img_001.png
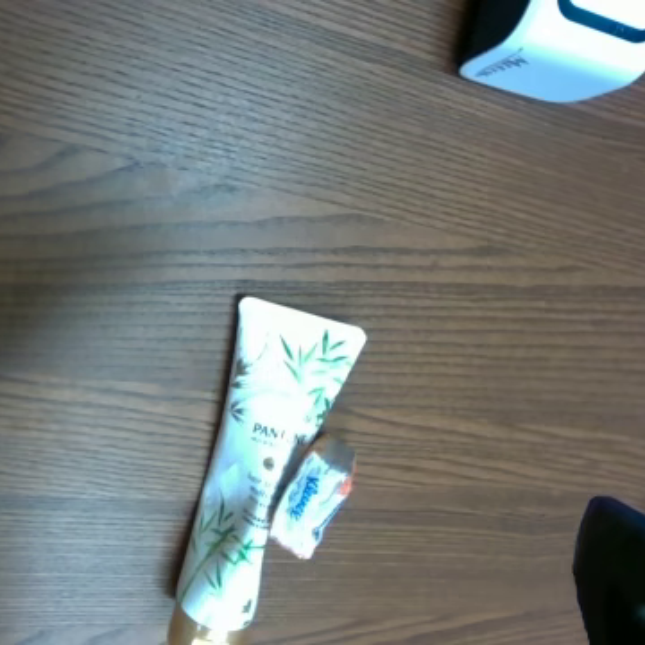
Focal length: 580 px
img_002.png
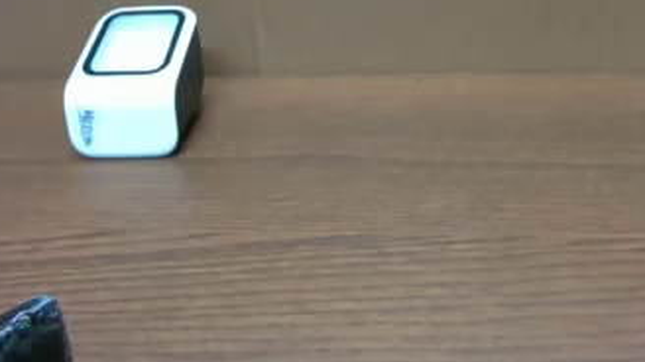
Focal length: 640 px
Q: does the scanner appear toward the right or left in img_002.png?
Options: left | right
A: left
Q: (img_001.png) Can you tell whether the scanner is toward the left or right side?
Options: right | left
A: right
